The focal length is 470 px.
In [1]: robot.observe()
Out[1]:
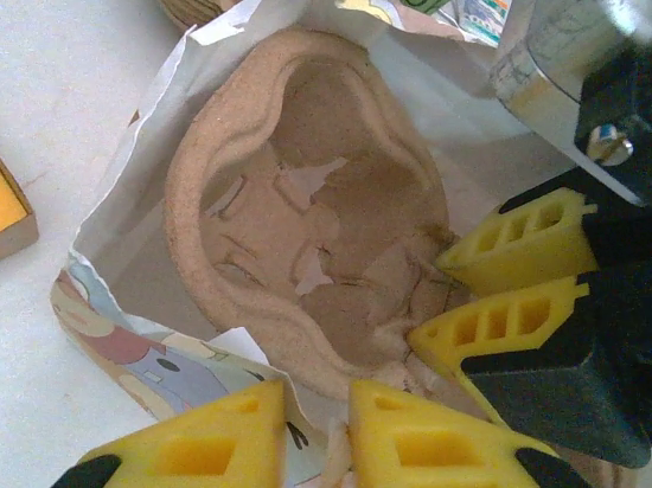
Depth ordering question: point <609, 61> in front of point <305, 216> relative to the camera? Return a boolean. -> True
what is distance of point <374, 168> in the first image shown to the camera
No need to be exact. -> 175 millimetres from the camera.
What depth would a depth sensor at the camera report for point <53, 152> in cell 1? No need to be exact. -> Looks like 317 millimetres.
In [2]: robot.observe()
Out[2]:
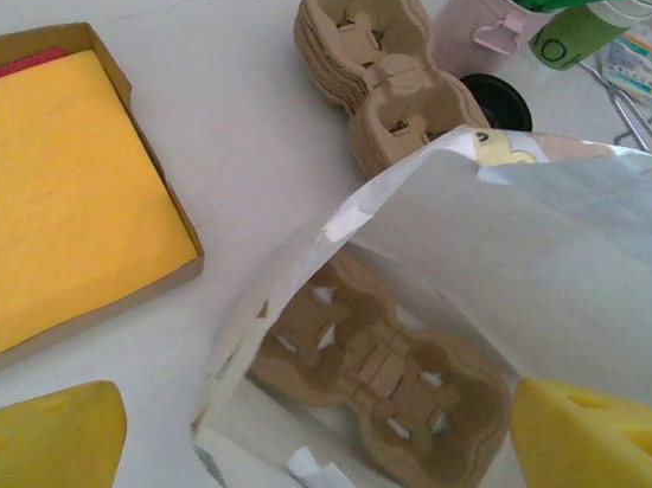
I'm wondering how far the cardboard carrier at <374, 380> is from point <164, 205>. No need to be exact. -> Around 206 millimetres, point to point.
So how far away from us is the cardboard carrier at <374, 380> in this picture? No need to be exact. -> About 348 millimetres.
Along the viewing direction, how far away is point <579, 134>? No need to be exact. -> Close to 539 millimetres.
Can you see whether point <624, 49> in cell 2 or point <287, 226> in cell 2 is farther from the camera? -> That's point <624, 49> in cell 2.
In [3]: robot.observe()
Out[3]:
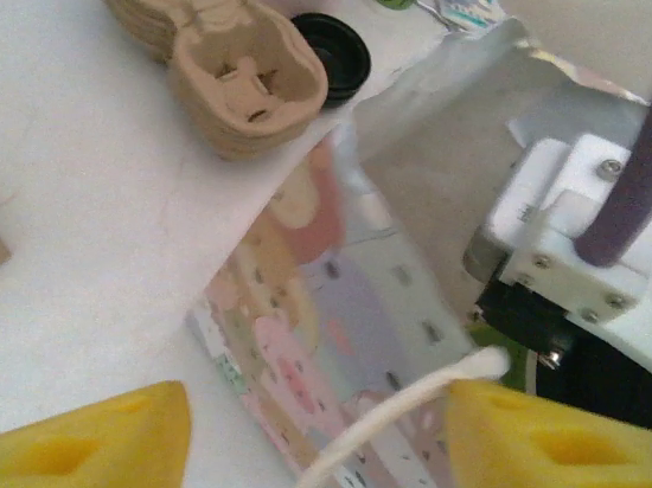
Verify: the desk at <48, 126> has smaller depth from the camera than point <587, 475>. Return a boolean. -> False
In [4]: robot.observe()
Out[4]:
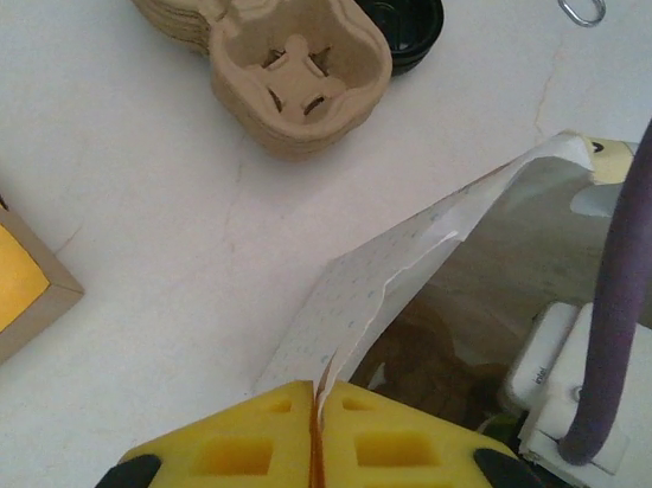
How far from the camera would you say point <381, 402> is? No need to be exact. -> Somewhere near 81 millimetres.
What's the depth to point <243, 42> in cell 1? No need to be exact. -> It's about 125 millimetres away.
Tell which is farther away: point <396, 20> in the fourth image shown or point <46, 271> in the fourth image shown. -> The farther one is point <396, 20> in the fourth image shown.
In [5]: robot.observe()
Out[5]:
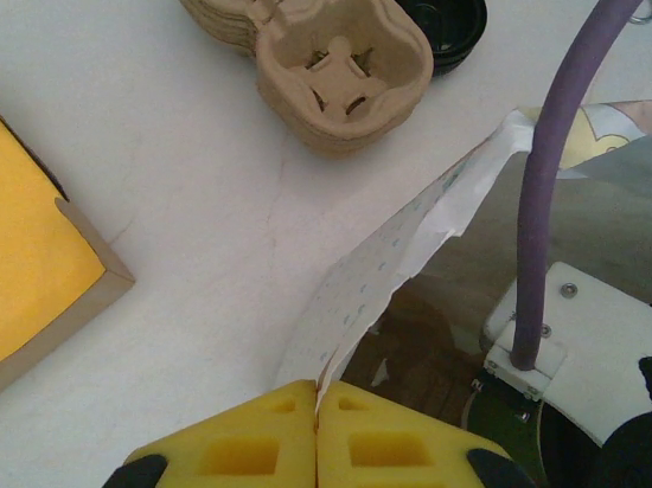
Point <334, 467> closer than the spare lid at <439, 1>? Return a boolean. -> True
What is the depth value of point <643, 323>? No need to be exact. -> It's roughly 154 millimetres from the lens.
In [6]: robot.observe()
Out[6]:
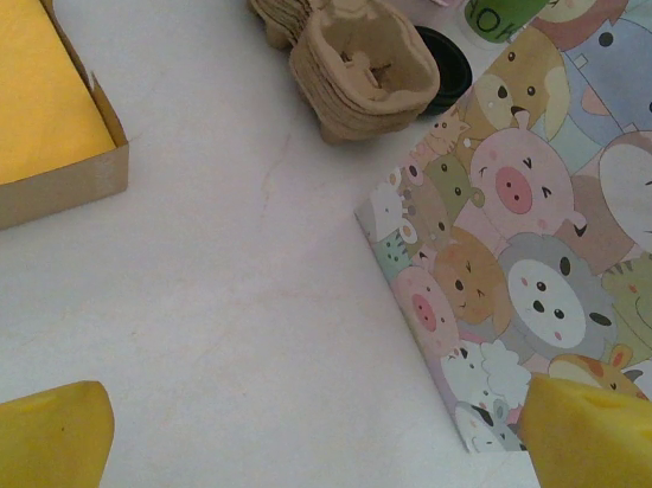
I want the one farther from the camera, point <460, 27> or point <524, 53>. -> Probably point <460, 27>.
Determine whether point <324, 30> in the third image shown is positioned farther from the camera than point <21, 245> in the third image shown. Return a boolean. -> True
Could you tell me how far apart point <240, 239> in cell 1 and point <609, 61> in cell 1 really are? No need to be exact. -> Close to 123 millimetres.
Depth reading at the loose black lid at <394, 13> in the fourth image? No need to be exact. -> That's 381 millimetres.
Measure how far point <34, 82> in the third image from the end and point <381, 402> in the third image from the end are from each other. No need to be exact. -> Straight line: 373 millimetres.
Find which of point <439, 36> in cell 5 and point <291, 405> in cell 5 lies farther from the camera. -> The farther one is point <439, 36> in cell 5.
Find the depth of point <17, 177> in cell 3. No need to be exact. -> Approximately 327 millimetres.
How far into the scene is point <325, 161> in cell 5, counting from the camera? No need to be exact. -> About 373 millimetres from the camera.
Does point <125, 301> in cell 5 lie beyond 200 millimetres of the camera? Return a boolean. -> True
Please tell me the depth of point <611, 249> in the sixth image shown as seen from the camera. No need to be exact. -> Looks like 216 millimetres.
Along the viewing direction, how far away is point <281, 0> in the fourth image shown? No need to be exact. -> 302 millimetres.
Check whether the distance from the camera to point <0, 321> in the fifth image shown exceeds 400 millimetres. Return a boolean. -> False
